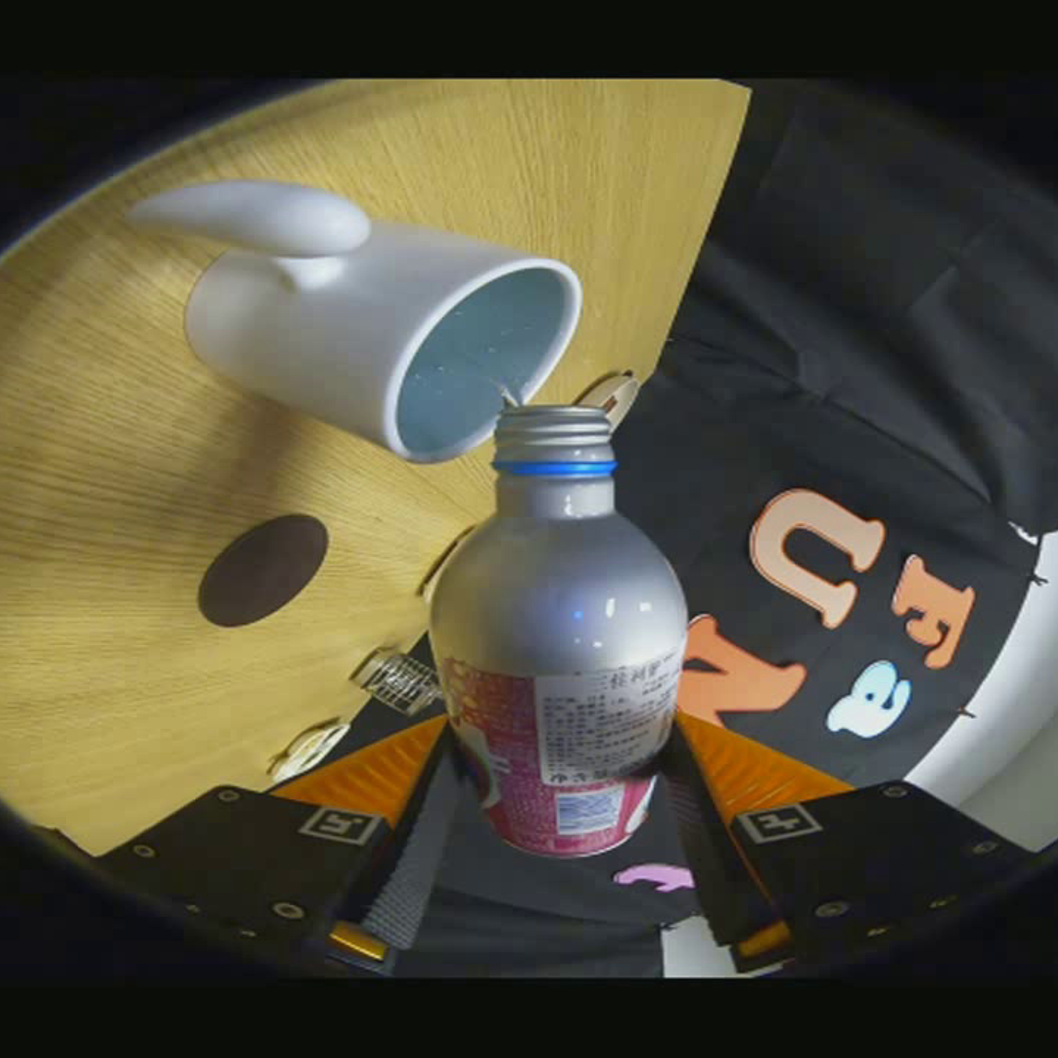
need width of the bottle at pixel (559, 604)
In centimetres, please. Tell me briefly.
The span of the bottle at pixel (559, 604) from edge to edge is 6.0 cm.

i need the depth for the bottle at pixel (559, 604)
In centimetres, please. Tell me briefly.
The z-distance from the camera to the bottle at pixel (559, 604) is 9.7 cm.

